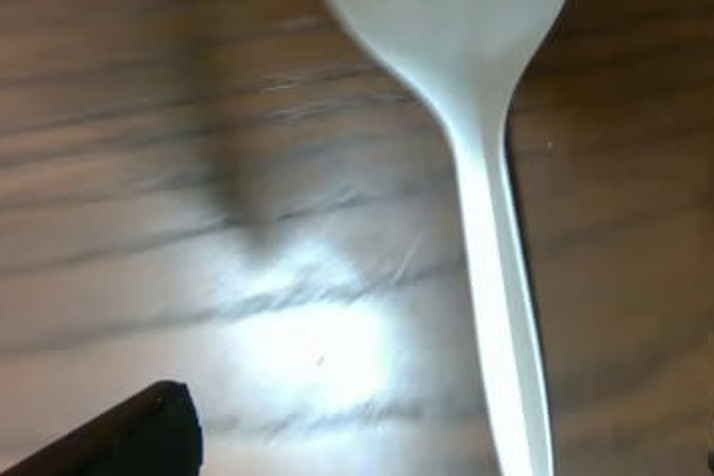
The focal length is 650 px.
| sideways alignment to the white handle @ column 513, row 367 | right: 0.5 inches |
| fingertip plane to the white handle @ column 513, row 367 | 1.2 inches |
